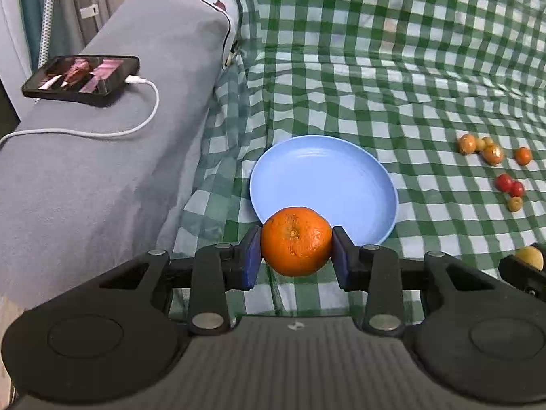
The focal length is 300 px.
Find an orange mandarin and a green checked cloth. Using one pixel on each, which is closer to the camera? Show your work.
Orange mandarin: at (296, 241), depth ≈ 12.8 cm
Green checked cloth: at (427, 52), depth ≈ 65.9 cm
Comparison: 12.8 < 65.9
Answer: orange mandarin
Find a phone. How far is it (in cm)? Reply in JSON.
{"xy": [82, 79], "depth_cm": 25.2}
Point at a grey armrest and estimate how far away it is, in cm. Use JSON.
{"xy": [83, 173], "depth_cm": 20.9}
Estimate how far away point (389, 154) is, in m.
0.48
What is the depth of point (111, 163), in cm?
23.2
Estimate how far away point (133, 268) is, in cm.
7.6
